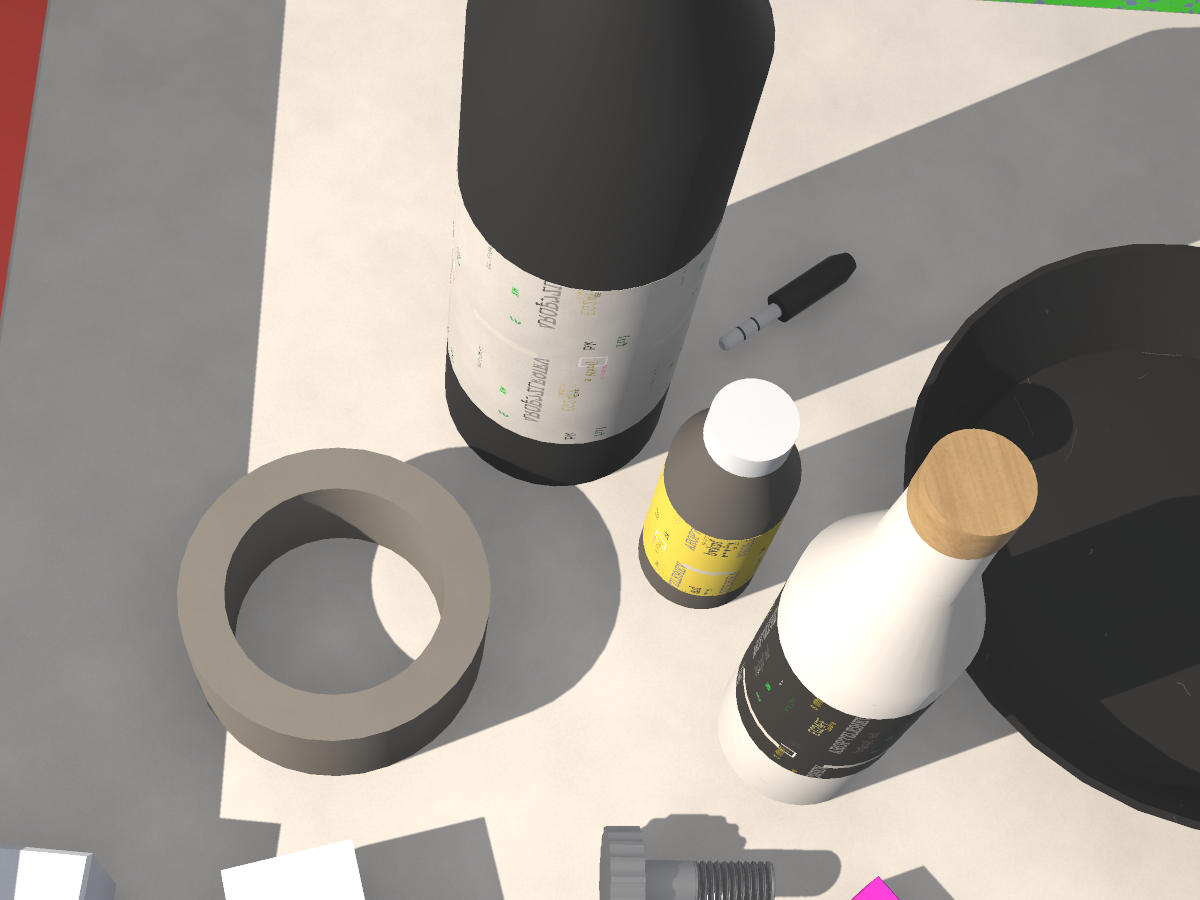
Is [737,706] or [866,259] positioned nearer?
[737,706]

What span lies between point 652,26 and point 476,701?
287 millimetres

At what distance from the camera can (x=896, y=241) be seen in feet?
2.493

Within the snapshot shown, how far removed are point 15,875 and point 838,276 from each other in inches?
15.39

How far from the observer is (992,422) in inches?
28.50

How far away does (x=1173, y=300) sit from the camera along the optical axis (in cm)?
73.2

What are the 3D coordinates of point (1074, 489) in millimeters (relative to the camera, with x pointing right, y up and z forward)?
(190, -16, 715)

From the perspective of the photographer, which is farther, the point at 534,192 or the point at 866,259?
the point at 866,259

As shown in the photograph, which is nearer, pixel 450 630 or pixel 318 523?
pixel 450 630

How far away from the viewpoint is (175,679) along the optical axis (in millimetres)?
649

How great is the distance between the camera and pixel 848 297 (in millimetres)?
746

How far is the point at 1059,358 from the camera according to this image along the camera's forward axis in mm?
737

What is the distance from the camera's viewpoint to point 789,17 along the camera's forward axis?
80.3 cm

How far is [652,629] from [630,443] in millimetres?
71

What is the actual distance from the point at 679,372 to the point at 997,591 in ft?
0.501

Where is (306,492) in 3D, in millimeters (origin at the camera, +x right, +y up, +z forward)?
(-104, -15, 633)

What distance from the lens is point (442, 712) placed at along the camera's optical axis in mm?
626
